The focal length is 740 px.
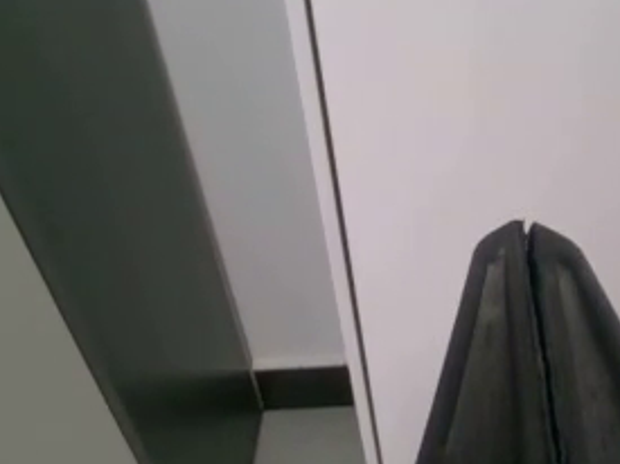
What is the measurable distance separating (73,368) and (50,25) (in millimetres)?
214

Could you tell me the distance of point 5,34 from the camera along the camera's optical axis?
439 mm

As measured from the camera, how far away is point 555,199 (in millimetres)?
397

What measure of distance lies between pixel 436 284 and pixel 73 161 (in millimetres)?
240

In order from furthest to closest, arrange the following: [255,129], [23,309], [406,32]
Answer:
[255,129]
[23,309]
[406,32]

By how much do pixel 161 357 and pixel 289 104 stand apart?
23.8 cm

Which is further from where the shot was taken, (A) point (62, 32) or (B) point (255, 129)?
(B) point (255, 129)

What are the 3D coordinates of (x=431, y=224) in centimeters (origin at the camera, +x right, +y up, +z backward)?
(7.0, 0.5, -41.6)

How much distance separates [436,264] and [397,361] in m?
0.086

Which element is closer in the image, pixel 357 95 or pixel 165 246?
pixel 357 95

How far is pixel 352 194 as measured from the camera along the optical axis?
41.2 centimetres

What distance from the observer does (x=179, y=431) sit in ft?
2.081

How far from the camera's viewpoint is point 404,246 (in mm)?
428

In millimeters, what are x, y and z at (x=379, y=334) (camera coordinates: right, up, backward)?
(46, -66, -472)

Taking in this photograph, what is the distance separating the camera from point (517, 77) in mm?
360

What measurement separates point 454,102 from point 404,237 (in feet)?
0.292

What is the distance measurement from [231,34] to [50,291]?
265 mm

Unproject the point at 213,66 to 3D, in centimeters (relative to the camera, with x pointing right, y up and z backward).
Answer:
(-7.6, 13.7, -65.1)

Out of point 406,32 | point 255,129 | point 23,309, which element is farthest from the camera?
point 255,129

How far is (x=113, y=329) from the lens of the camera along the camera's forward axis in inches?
21.15

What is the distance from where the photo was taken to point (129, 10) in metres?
0.594

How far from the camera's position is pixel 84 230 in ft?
1.661

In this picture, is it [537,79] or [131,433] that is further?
[131,433]
